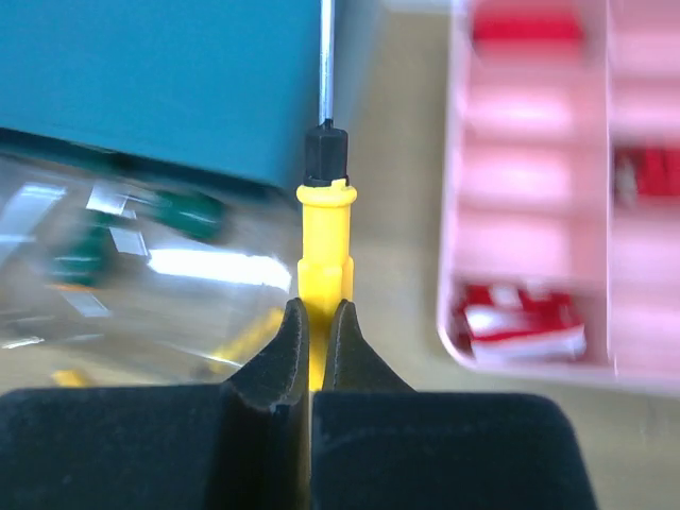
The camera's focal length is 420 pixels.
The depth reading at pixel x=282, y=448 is 0.053 m.
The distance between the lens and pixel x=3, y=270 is 0.431 m.
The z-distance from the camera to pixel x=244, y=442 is 0.045 m.
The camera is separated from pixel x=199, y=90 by 0.252 m.
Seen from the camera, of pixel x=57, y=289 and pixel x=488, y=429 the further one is pixel x=57, y=289.
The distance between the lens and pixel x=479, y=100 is 0.380 m.
